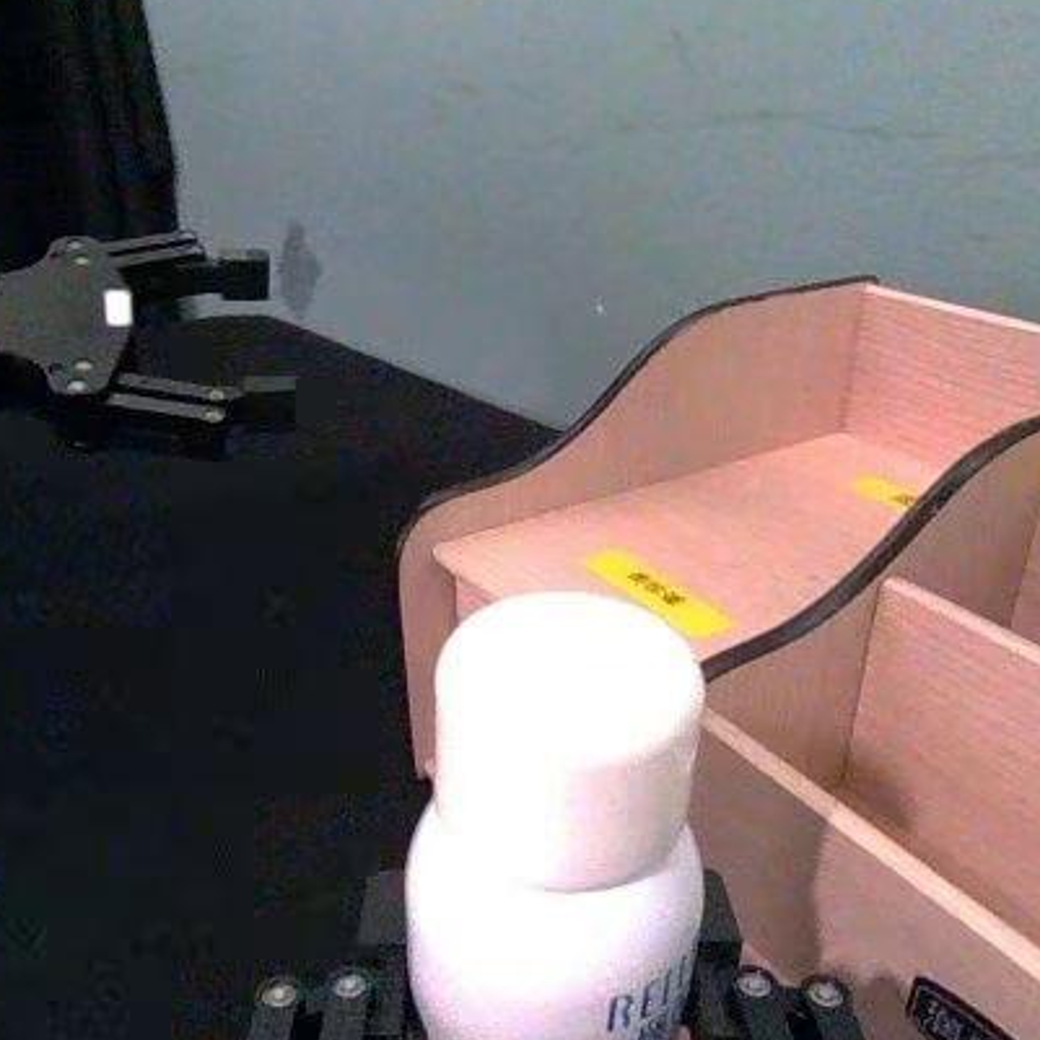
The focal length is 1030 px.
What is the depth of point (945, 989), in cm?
17.2
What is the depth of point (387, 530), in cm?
50.1
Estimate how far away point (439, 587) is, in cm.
30.3
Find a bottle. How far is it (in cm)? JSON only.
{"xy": [551, 870], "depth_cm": 12.2}
